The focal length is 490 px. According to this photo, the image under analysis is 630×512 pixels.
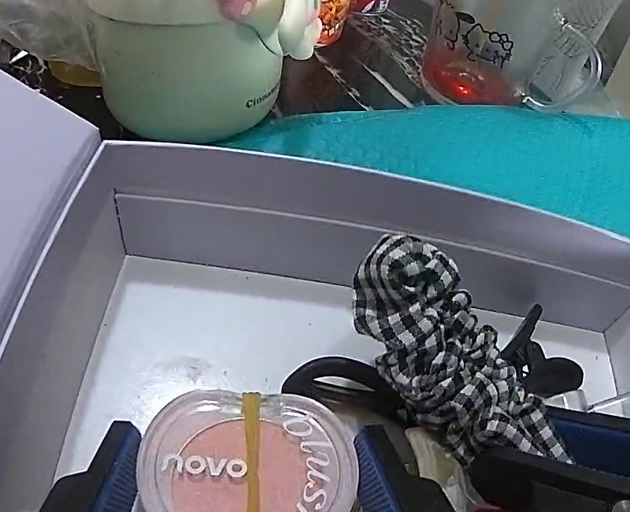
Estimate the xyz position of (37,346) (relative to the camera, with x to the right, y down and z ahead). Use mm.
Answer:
(-70, 22, 106)

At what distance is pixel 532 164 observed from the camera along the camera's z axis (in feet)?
0.83

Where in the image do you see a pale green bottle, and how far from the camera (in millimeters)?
(182, 34), 182 millimeters

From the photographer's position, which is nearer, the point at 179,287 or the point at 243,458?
the point at 243,458

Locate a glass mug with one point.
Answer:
(496,20)

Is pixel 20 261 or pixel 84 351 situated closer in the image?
pixel 20 261

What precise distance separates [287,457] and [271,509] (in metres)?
0.01

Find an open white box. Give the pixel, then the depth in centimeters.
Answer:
(323, 168), 14.6 centimeters

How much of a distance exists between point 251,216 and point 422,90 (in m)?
0.22

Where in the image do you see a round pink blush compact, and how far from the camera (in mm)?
(246,482), 102 mm

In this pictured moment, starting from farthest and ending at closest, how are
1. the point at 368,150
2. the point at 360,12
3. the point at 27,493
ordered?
the point at 360,12 → the point at 368,150 → the point at 27,493

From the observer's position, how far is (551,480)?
10.1 centimetres

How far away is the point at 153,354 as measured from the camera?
0.15 meters

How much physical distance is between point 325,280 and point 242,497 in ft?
0.31

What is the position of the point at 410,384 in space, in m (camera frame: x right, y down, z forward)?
(0.026, 0.033, 0.124)

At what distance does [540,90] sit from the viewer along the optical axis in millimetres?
296

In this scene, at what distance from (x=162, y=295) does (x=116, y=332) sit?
0.02 m

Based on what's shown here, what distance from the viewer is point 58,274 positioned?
0.12 meters

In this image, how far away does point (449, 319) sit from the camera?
0.421 ft

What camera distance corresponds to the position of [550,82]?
0.29m

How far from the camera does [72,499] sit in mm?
74
